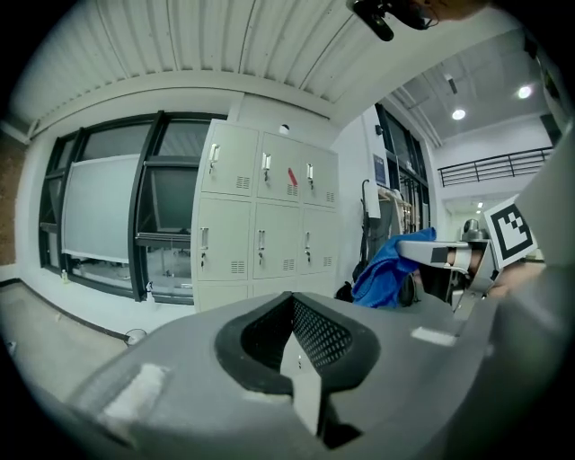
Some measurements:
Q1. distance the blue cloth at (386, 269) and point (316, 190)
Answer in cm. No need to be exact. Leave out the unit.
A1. 75

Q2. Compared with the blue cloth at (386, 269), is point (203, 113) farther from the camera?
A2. Yes.

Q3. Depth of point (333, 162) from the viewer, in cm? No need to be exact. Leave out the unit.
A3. 91

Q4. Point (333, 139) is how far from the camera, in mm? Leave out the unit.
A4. 1446

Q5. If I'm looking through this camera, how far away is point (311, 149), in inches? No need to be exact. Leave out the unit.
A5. 33

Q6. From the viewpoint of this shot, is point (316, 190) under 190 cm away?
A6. Yes.

